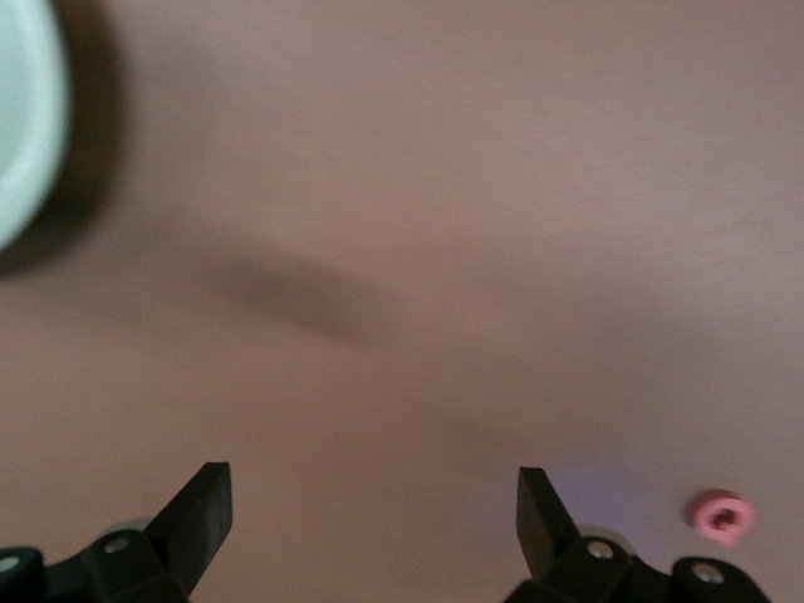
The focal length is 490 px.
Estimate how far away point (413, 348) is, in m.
0.268
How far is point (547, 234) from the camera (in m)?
0.248
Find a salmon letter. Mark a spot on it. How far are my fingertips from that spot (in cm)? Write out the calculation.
Where the fingertips would meet: at (375, 490), depth ≈ 16.4 cm
Salmon letter: at (721, 515), depth ≈ 30.7 cm
Ahead = object depth − fingertip depth = 30.7 − 16.4 = 14.3 cm
Right of the fingertips ≈ 21.1 cm
Down from the fingertips ≈ 7.1 cm
Distance = √(ahead² + right² + down²) = √(14.3² + 21.1² + 7.1²) = 26.5 cm
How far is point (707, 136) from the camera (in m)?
0.232
